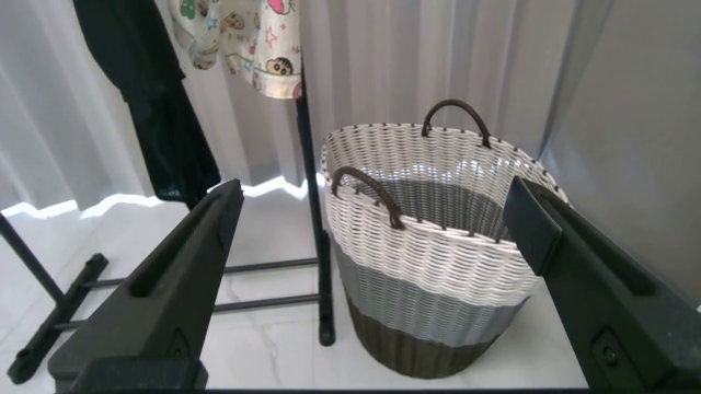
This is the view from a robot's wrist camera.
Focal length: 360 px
Which is farther out, the point at (420, 374) or the point at (18, 165)?
Answer:
The point at (18, 165).
Is the point at (223, 375) in excess of 0.45 m from the lens?
Answer:
Yes.
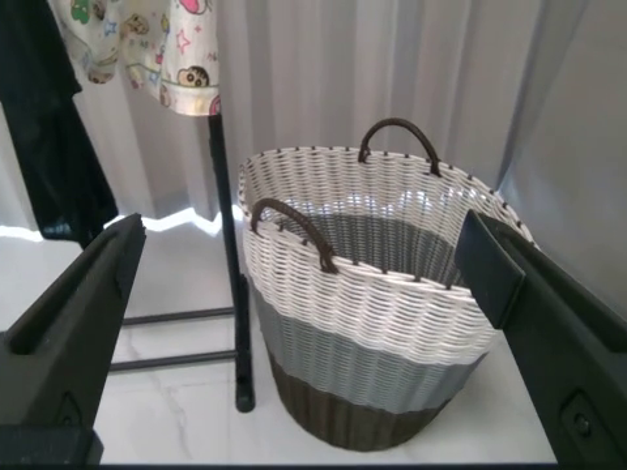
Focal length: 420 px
Which is farther out, the point at (285, 307) or the point at (456, 133)?
Answer:
The point at (456, 133).
Is the point at (257, 106) in excess of 1 m from the lens?
Answer:
Yes.
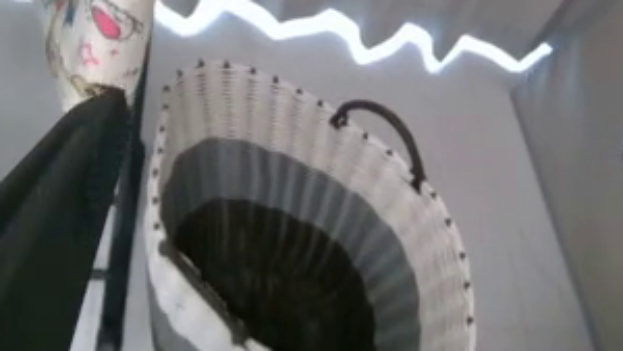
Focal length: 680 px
Which is farther out, the point at (165, 287) or the point at (381, 15)?
Answer:
The point at (381, 15).
Is the point at (173, 177) in excess of 0.5 m from the lens?
Answer:
Yes.
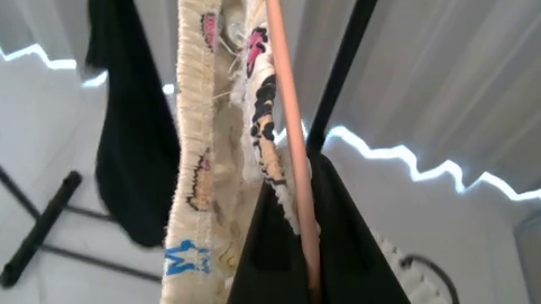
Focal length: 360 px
Is the point at (40, 35) in excess of 0.7 m from the lens?
Answer:
Yes.
